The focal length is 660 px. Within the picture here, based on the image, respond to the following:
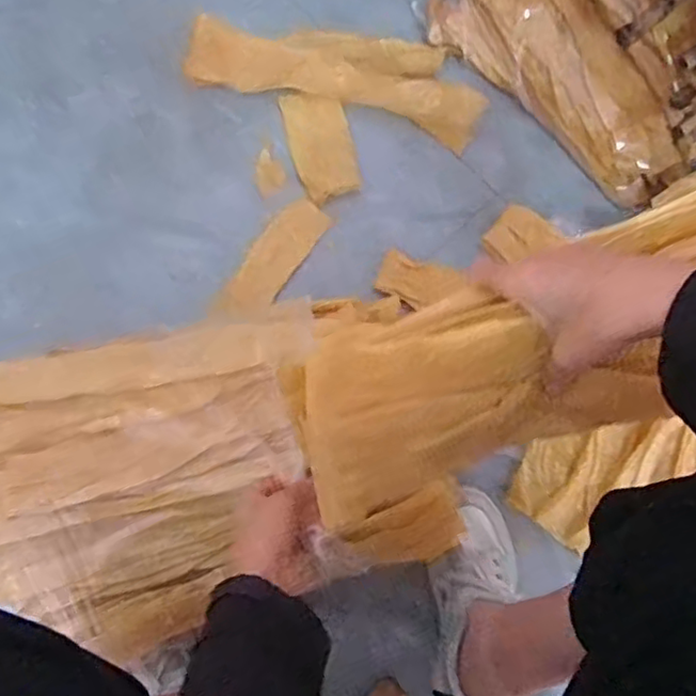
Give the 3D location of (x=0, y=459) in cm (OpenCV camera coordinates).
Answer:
(-32.2, 10.3, 59.4)

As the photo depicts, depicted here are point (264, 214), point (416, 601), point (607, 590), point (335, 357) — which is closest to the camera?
point (335, 357)

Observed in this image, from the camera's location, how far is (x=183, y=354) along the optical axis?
616 mm

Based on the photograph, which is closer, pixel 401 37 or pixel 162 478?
pixel 162 478

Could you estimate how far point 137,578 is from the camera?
22.72 inches

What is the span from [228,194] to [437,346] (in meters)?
0.504

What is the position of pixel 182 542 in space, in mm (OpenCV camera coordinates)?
(-151, 177, 583)

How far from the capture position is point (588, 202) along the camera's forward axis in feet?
2.766

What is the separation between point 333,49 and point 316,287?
31.1 centimetres

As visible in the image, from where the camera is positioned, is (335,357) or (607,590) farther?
(607,590)

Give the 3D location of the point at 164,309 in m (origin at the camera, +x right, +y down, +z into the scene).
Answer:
(-0.218, -0.046, 0.776)

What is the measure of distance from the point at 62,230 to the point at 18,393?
0.246 metres

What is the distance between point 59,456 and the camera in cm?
59.7

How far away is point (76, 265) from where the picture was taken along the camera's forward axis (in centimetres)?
77.2

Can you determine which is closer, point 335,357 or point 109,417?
point 335,357

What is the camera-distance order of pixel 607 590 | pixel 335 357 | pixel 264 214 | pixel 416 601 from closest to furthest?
pixel 335 357, pixel 607 590, pixel 416 601, pixel 264 214

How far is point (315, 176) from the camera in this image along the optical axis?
0.826 meters

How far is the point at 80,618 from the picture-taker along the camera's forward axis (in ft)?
1.859

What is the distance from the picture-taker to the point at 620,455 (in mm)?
735

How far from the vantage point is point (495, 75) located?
0.847m

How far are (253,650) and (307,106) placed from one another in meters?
0.660

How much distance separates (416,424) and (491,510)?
1.181 feet

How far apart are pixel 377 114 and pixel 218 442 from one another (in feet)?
1.573
